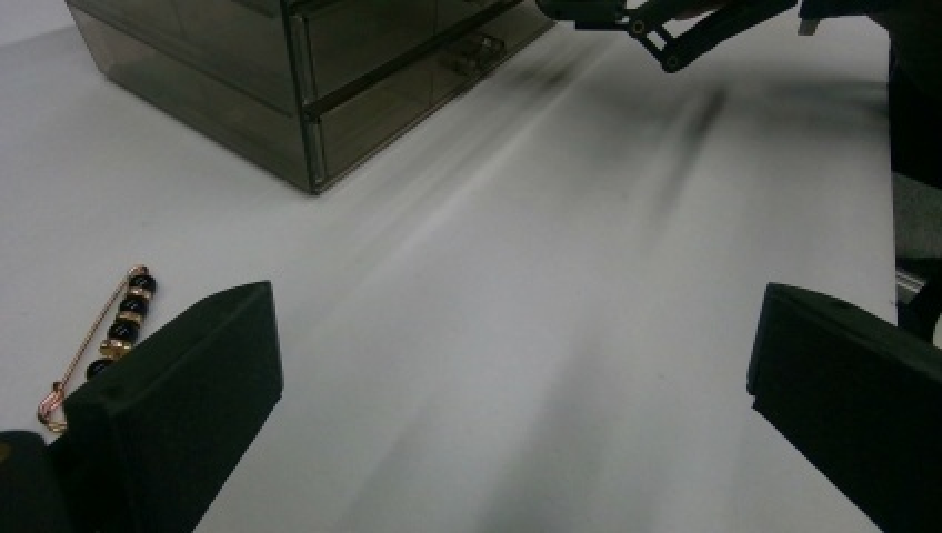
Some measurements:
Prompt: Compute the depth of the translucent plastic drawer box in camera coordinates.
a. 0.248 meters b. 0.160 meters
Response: b

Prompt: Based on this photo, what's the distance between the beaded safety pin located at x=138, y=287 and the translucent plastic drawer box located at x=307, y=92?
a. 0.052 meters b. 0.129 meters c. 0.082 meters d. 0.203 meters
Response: c

